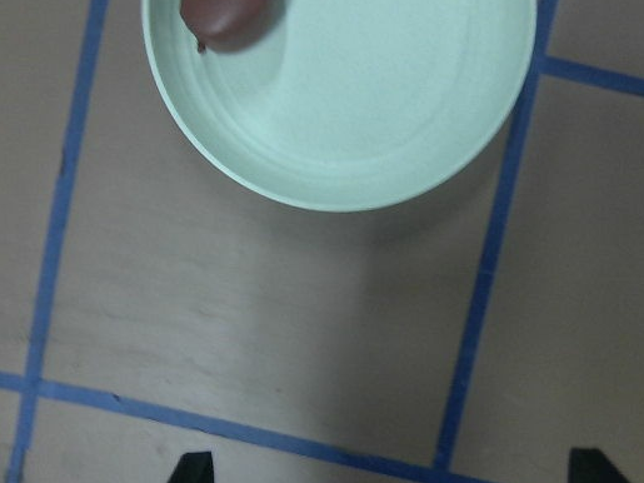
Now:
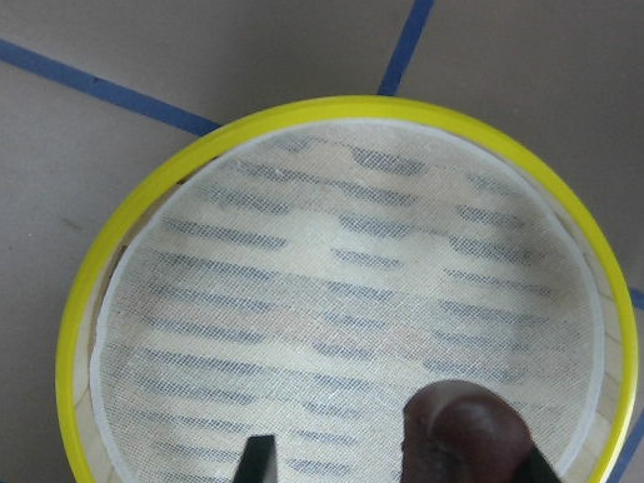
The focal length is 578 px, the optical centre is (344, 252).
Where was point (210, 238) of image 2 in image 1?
out of view
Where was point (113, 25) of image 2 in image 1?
[619, 464]
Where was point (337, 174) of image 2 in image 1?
out of view
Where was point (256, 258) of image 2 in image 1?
out of view
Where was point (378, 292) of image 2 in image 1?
out of view
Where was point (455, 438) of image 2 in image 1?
moved
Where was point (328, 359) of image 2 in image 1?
out of view
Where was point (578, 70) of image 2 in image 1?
out of view
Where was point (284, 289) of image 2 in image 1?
out of view
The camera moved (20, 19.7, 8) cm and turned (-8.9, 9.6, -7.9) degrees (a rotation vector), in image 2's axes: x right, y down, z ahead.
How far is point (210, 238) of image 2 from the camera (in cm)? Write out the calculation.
Match in image 1: out of view, so can't triangulate
Depth by eye: about 23.0 cm
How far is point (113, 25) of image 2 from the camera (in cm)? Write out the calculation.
Match in image 1: (619, 464)
Lens distortion: small
With the camera's turn undone = (619, 464) rotated by (8.9, -9.6, 7.9) degrees = (477, 384)
Disparity in x = 477 - 113 = 364 px
Pixels from centre = 477 - 344 = 133 px
Depth = (focal length * move right - pixels from centre * move ahead) / disparity = (578 * 20 - 133 * 8) / 364 = (11560 - 1064) / 364 = 10496 / 364 = 28.8 cm
